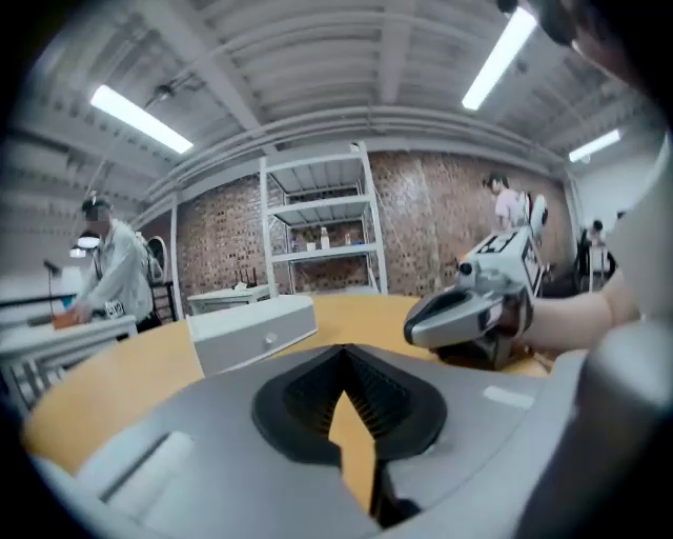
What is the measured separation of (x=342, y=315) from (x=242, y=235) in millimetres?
2022

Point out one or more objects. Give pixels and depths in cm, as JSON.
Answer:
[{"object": "box", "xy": [253, 333], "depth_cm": 23.3}]

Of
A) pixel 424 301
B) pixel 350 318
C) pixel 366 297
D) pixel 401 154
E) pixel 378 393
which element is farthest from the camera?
pixel 401 154

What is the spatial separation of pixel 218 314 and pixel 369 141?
2.54m

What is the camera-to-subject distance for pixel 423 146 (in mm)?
1806

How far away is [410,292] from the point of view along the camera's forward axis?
6.305 ft

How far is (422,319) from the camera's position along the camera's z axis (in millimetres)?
130

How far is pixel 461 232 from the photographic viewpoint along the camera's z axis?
1867 mm

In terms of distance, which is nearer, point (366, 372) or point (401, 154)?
point (366, 372)

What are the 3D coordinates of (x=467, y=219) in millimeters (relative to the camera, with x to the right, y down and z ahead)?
(1858, -699, 1855)

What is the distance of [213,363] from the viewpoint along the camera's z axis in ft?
0.58

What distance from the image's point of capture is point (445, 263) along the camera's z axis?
1891mm

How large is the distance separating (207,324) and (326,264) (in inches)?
67.03

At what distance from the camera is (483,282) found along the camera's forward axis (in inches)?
6.00

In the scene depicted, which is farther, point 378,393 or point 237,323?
point 237,323

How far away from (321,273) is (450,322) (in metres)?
1.82

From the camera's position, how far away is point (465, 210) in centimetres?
185.1

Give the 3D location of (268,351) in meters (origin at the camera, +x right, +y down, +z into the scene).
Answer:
(-0.124, 0.148, 0.252)
